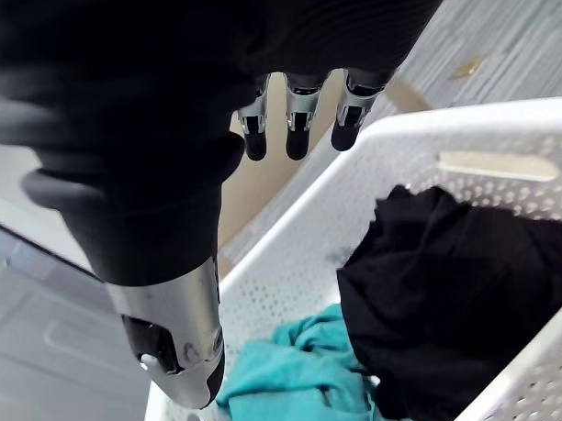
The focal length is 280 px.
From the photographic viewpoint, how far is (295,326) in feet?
1.132

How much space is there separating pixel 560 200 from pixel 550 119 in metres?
0.065

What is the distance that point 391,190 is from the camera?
336mm

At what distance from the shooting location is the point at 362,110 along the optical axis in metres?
0.141

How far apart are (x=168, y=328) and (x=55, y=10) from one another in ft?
0.212

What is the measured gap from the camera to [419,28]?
2.67 inches

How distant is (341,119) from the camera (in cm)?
15.0

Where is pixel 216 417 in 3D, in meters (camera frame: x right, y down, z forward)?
(-0.074, 0.238, 0.304)

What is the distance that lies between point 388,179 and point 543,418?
24.4cm

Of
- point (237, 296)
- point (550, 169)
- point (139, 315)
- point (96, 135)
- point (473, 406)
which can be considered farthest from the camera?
point (237, 296)

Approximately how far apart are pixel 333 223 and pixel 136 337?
0.971 feet

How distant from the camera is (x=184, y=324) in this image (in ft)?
0.229

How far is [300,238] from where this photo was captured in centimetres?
33.5

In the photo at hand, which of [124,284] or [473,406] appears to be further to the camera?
[473,406]

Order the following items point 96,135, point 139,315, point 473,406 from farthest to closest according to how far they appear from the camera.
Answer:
point 473,406, point 139,315, point 96,135

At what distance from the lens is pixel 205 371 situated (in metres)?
0.082

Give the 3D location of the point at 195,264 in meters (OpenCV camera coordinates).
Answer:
(-0.021, 0.013, 0.067)

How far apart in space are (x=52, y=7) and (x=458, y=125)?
0.854 ft

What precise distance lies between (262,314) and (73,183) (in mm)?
320

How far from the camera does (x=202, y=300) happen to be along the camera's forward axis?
0.237 ft

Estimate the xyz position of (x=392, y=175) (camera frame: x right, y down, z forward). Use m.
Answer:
(0.128, -0.040, 0.329)

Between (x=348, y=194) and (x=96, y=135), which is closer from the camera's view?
(x=96, y=135)

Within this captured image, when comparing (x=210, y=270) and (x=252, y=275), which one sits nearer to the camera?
(x=210, y=270)
